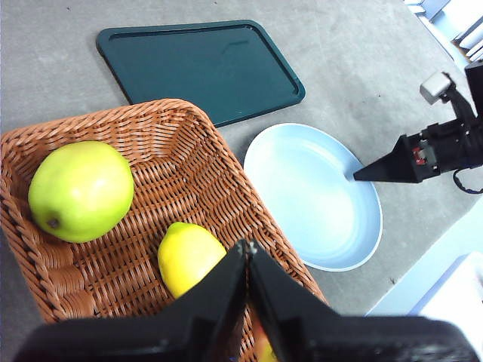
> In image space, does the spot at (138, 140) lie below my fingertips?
no
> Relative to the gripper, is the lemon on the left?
yes
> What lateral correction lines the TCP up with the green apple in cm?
12.0 left
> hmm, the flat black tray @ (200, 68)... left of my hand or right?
left
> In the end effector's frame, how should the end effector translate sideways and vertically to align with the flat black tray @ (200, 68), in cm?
6.4 left and 5.3 up
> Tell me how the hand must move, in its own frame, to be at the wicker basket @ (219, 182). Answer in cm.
2.8 left, 5.1 down and 21.2 forward
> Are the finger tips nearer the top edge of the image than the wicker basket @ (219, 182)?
no
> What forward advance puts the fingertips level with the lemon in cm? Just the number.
11.9
